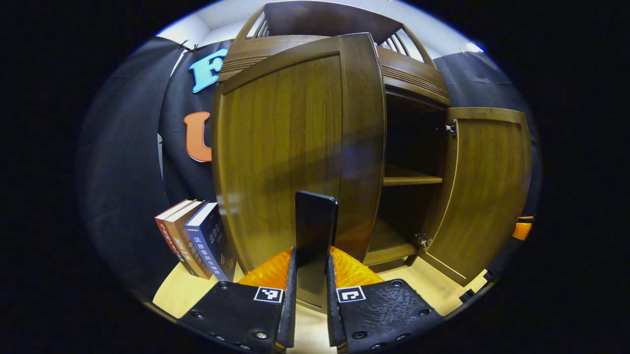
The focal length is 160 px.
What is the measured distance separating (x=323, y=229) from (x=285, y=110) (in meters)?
0.170

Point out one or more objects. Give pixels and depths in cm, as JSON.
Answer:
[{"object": "dark upright handle", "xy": [315, 236], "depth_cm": 11.1}]

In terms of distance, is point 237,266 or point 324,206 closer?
point 324,206

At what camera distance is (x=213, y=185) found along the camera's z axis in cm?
67.5

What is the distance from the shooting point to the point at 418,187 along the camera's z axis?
1.452ft

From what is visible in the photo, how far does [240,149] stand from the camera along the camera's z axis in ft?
0.753

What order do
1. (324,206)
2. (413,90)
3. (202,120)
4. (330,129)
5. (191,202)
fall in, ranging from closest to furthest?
(324,206)
(330,129)
(413,90)
(191,202)
(202,120)

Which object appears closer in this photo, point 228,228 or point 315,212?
point 315,212

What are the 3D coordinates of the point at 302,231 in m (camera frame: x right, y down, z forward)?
(-0.009, 0.048, 0.117)

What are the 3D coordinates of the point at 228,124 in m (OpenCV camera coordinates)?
(-0.146, -0.105, 0.226)

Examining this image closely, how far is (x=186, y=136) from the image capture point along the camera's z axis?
22.56 inches

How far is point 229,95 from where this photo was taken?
0.689 ft

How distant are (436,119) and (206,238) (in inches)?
27.95

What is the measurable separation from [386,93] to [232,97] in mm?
308

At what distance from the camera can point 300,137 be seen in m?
0.191

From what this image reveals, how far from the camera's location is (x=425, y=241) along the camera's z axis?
0.376 meters

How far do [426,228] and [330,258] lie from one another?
0.458m

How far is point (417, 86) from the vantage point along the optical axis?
251 mm
